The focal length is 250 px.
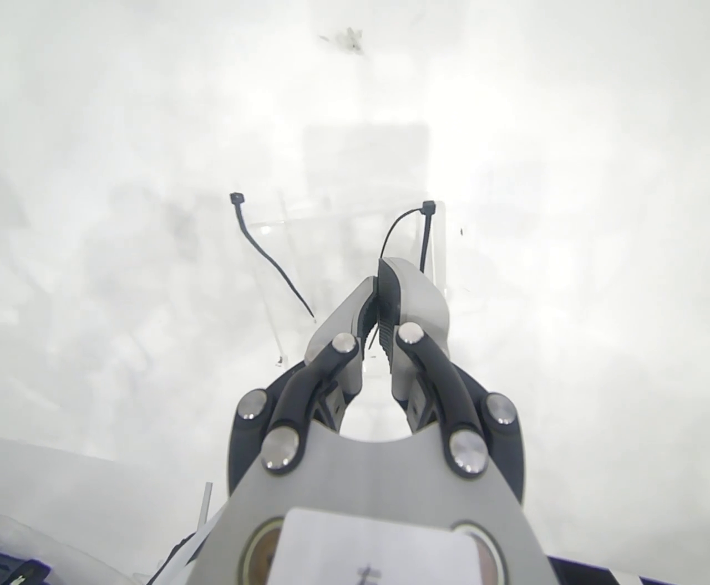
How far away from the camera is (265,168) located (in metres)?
0.143

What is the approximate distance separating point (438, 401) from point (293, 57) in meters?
0.163

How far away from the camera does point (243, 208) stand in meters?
0.154

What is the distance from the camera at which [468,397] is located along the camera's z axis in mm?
68

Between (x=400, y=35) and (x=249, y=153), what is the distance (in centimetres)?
9.7

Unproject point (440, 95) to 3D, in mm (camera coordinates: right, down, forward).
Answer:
(32, -88, 122)

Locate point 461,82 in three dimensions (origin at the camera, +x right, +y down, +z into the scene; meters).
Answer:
(0.041, -0.092, 0.119)

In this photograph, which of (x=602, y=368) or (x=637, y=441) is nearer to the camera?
(x=602, y=368)

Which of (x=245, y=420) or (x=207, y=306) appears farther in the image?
(x=207, y=306)

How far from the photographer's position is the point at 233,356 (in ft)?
0.663

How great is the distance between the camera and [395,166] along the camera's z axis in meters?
0.136

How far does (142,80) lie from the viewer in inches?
5.20

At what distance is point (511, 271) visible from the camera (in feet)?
0.498

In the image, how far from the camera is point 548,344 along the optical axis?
0.168m

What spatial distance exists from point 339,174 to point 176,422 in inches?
11.28

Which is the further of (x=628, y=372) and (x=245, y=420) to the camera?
(x=628, y=372)

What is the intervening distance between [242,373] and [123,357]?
0.347 feet
